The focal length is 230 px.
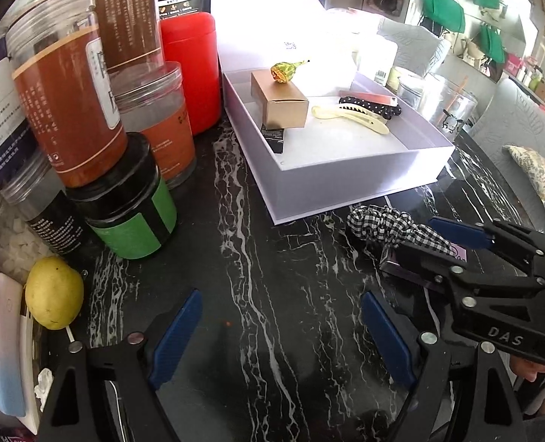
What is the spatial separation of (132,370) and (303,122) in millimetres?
254

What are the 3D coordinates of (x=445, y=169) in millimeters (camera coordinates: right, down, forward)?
(251, -78, 264)

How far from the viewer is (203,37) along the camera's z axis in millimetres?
180

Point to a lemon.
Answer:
(54, 292)

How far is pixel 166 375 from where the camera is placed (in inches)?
2.62

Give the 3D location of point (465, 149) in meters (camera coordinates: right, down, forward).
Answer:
(0.365, -0.141, 0.313)

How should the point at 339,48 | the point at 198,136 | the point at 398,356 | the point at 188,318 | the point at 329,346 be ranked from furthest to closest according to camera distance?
the point at 339,48
the point at 198,136
the point at 329,346
the point at 188,318
the point at 398,356

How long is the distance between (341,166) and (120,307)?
203mm

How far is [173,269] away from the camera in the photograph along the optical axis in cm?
16.7

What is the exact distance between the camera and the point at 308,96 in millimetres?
338

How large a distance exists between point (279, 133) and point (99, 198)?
0.185 metres

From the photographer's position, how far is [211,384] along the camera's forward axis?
0.120m

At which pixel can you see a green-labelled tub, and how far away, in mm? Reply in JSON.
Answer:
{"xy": [129, 213], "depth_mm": 130}

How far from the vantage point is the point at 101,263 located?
16.3 centimetres

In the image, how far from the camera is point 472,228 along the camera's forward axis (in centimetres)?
13.1

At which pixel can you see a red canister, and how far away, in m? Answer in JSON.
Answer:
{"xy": [191, 70], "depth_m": 0.195}

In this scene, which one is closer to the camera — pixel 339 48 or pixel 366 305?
pixel 366 305

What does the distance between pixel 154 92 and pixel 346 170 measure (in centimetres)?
16.1

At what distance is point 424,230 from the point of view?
0.496 feet

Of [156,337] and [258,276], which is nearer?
[156,337]
